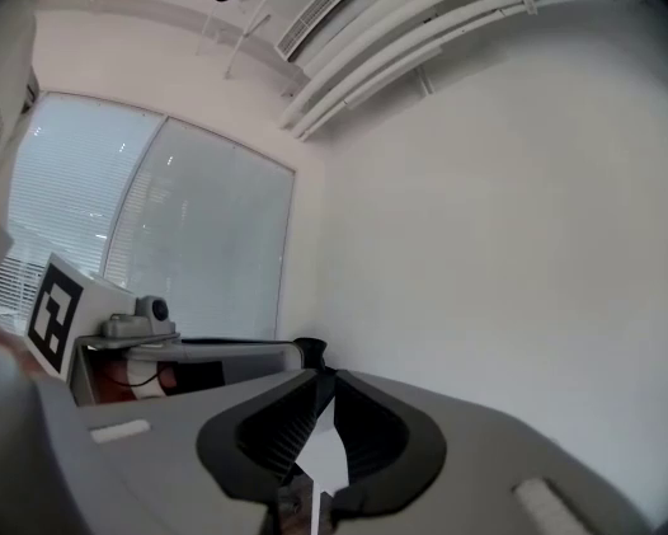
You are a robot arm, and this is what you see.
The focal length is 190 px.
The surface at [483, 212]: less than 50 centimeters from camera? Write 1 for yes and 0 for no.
0
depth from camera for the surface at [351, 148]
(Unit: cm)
153.0 centimeters.
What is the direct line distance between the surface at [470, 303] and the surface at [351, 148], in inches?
59.0 inches.
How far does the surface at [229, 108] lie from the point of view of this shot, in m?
1.184 meters.
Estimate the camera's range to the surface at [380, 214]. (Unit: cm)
118.7 centimeters.
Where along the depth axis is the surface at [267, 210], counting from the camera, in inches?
53.1 inches.
